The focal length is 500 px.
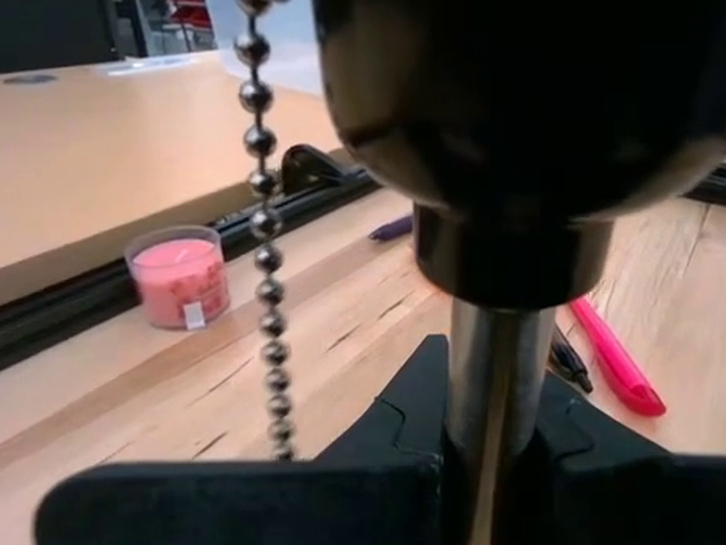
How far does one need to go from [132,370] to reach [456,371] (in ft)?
0.851

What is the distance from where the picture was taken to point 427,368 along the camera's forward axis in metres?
0.086

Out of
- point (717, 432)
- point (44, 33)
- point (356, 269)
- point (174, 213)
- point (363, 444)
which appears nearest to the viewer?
point (363, 444)

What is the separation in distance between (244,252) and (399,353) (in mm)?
164

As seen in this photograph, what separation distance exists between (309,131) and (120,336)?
36.1 cm

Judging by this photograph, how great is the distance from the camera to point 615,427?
0.207 feet

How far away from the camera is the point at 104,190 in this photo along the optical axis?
468mm

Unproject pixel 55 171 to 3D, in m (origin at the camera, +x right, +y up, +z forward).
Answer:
(-0.290, 0.096, 0.511)

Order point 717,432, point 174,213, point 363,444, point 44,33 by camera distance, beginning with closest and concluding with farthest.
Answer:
point 363,444 → point 717,432 → point 174,213 → point 44,33

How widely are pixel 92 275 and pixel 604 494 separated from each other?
400 mm

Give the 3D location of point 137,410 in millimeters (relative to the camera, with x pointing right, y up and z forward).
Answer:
(-110, -68, 259)

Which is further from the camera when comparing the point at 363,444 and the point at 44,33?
the point at 44,33

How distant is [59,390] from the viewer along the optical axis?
27.3cm

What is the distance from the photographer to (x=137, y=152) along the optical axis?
0.551 metres

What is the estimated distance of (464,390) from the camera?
0.204ft

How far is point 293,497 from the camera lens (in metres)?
0.036

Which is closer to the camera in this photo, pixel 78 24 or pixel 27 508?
pixel 27 508

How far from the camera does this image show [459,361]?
0.062m

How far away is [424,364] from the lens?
0.291ft

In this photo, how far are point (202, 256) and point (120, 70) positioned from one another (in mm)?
850

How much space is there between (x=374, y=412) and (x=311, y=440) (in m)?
0.169

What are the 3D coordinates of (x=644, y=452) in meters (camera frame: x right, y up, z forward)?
(0.033, -0.021, 0.055)

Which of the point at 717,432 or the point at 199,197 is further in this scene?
the point at 199,197
